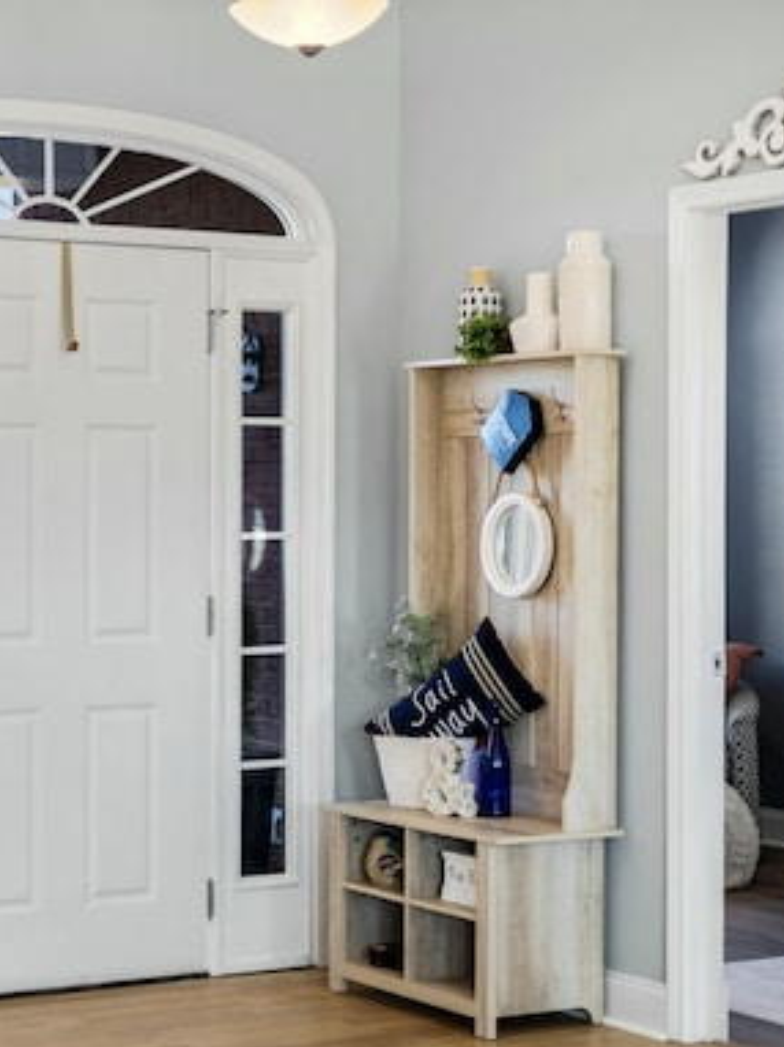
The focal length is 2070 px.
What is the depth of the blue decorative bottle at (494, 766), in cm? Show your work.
Edges: (494, 725), (494, 817)
Actual size ≈ 24.1 cm
Size in the image = 817 - 725 = 92 px
Depth = focal length * actual size / size in the image = 2070 * 24.1 / 92 = 542.2 cm
